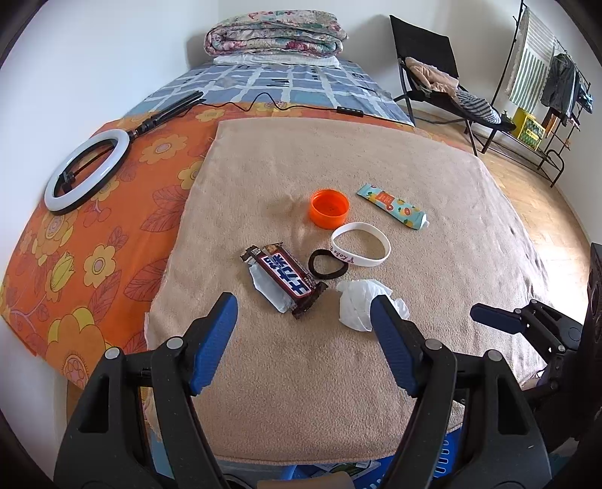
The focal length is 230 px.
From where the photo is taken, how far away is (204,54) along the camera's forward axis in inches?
39.62

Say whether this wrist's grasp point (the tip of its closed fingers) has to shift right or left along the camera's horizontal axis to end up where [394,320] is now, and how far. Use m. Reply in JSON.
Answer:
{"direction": "right", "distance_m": 0.037}

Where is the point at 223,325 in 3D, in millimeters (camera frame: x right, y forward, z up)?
(-35, 94, -39)

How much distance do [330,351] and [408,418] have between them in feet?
0.357

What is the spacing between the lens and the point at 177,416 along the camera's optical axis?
40 mm

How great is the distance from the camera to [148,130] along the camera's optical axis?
0.407m

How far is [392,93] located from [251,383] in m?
1.942

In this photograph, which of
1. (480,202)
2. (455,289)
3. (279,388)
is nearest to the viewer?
(279,388)

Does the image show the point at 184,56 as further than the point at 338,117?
Yes

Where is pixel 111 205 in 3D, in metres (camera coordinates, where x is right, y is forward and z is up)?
(-0.308, 0.279, 0.051)

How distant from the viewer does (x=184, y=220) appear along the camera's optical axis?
10.25 inches

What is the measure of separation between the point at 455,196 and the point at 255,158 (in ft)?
1.158

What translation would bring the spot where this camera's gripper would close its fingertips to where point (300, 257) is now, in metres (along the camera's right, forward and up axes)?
(-0.002, 0.115, 0.014)

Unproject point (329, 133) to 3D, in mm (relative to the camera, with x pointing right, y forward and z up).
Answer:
(52, 409, 198)

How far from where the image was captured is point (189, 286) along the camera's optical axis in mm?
211

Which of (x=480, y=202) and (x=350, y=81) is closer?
(x=480, y=202)

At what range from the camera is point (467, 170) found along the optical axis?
0.425 meters

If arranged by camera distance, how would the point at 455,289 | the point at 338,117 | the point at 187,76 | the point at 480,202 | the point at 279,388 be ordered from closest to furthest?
the point at 279,388
the point at 455,289
the point at 480,202
the point at 338,117
the point at 187,76

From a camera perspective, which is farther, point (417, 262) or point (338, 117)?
point (338, 117)

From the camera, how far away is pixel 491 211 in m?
0.353

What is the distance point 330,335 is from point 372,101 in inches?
29.70

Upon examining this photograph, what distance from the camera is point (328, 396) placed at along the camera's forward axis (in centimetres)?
16.6

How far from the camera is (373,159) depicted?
0.378 m

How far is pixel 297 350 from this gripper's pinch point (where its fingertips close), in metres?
0.088

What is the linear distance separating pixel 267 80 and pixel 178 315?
2.821 ft

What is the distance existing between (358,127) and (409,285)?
33.7 cm

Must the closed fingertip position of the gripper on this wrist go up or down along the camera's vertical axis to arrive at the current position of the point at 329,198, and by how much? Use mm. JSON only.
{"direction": "up", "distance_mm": 83}
